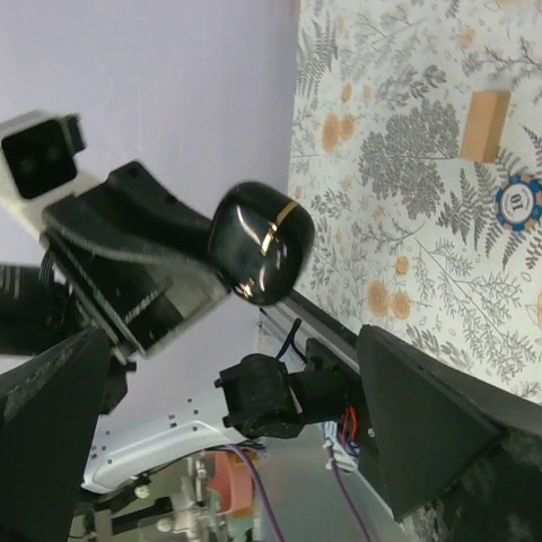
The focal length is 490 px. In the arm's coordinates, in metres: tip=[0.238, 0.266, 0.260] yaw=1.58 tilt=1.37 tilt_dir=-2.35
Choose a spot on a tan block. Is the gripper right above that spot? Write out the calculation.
Tan block: at (487, 124)
Where the gripper would land: right of the image
Offset right in the image ≈ -0.160 m
Offset up in the image ≈ 0.106 m
Image right, in the arm's axes = (cos(yaw), sin(yaw)) = (cos(1.58), sin(1.58)) = (-0.009, 1.000)
Image up, in the arm's axes = (-sin(yaw), cos(yaw)) = (-1.000, -0.009)
Move = offset right × image right + offset up × image up = -0.160 × (-0.009, 1.000) + 0.106 × (-1.000, -0.009) = (-0.105, -0.161) m
Target = tip + move = (0.238, 0.266) + (-0.105, -0.161) = (0.133, 0.105) m
Length of the move = √((-0.105)² + (-0.161)²) = 0.192 m
Lined up (within 0.02 m)? 0.192 ≥ 0.02, so no
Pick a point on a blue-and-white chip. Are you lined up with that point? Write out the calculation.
Blue-and-white chip: at (518, 203)
Where the gripper would land: right of the image
Offset right in the image ≈ -0.137 m
Offset up in the image ≈ 0.048 m
Image right, in the arm's axes = (cos(yaw), sin(yaw)) = (cos(1.58), sin(1.58)) = (-0.009, 1.000)
Image up, in the arm's axes = (-sin(yaw), cos(yaw)) = (-1.000, -0.009)
Move = offset right × image right + offset up × image up = -0.137 × (-0.009, 1.000) + 0.048 × (-1.000, -0.009) = (-0.047, -0.137) m
Target = tip + move = (0.238, 0.266) + (-0.047, -0.137) = (0.191, 0.129) m
Length of the move = √((-0.047)² + (-0.137)²) = 0.145 m
Lined up (within 0.02 m)? 0.145 ≥ 0.02, so no
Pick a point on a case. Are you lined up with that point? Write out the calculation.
Case: at (261, 242)
Where the gripper would land: right of the image
Offset right in the image ≈ -0.043 m
Offset up in the image ≈ 0.027 m
Image right, in the arm's axes = (cos(yaw), sin(yaw)) = (cos(1.58), sin(1.58)) = (-0.009, 1.000)
Image up, in the arm's axes = (-sin(yaw), cos(yaw)) = (-1.000, -0.009)
Move = offset right × image right + offset up × image up = -0.043 × (-0.009, 1.000) + 0.027 × (-1.000, -0.009) = (-0.027, -0.043) m
Target = tip + move = (0.238, 0.266) + (-0.027, -0.043) = (0.211, 0.223) m
Length of the move = √((-0.027)² + (-0.043)²) = 0.051 m
Lined up (within 0.02 m)? 0.051 ≥ 0.02, so no
